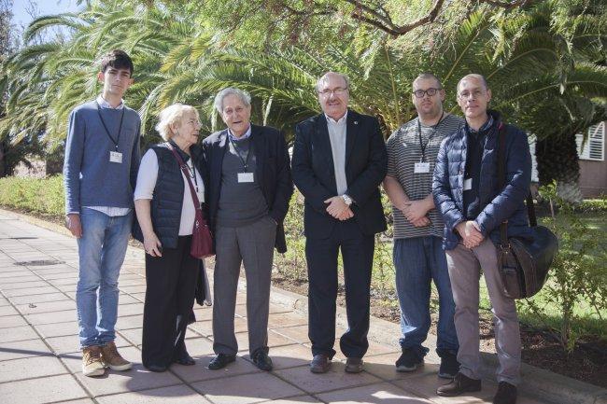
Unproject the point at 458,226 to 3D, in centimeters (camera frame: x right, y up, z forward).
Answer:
(96, -15, 381)

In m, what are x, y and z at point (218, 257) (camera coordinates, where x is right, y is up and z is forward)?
(-0.63, -0.42, 4.56)

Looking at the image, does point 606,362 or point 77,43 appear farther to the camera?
point 77,43

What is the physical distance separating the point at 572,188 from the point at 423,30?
1465 cm

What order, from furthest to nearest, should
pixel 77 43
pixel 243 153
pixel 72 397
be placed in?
pixel 77 43 > pixel 243 153 > pixel 72 397

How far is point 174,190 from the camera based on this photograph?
435 cm

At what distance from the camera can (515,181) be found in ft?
12.0

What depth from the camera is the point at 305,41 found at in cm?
483

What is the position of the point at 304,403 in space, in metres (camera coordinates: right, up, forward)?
(0.01, -1.25, 3.81)

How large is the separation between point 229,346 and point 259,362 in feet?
0.86

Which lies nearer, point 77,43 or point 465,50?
point 465,50

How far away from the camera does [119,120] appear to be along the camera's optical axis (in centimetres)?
448

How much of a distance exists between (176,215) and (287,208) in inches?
32.2

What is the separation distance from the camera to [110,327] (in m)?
4.45

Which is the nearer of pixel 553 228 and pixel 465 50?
pixel 553 228

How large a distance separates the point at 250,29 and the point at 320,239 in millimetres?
1624

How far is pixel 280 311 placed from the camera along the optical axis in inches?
253

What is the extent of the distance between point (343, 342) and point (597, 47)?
287 inches

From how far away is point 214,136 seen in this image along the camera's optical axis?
184 inches

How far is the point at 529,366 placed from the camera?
4.19 metres

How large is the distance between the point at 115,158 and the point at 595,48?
788 centimetres

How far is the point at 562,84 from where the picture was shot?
7.85 metres

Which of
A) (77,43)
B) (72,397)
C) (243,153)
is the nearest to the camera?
(72,397)
